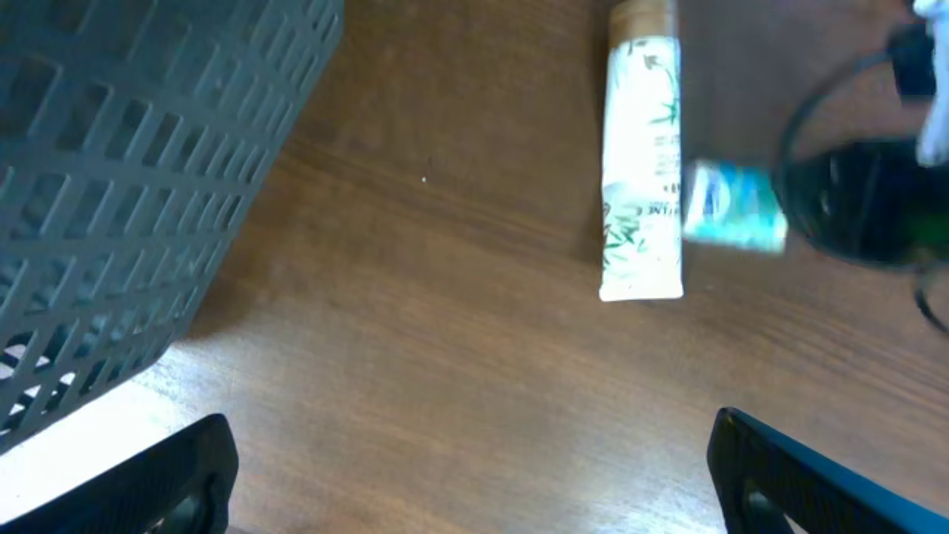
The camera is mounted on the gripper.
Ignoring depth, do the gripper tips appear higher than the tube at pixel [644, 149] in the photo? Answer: No.
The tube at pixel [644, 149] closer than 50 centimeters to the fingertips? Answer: Yes.
